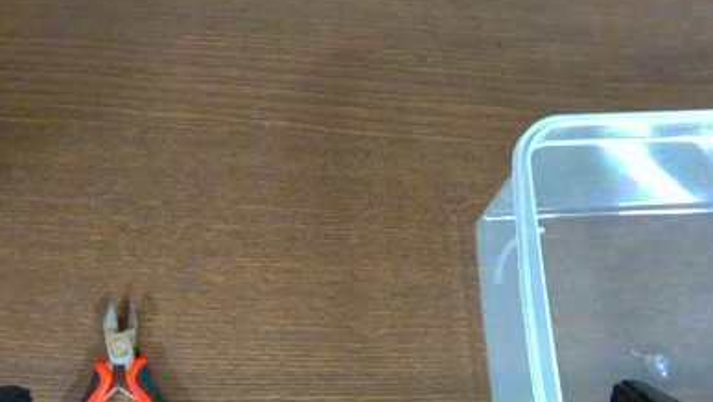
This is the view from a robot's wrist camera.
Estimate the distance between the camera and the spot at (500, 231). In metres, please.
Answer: About 0.319 meters from the camera.
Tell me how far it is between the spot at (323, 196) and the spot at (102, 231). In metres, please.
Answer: About 0.117 meters apart.
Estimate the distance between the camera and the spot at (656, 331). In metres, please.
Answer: It's 0.310 meters away.
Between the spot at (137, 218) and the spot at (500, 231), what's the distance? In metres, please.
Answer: Looks like 0.190 meters.
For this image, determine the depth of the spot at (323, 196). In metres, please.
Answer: Depth: 0.320 meters.
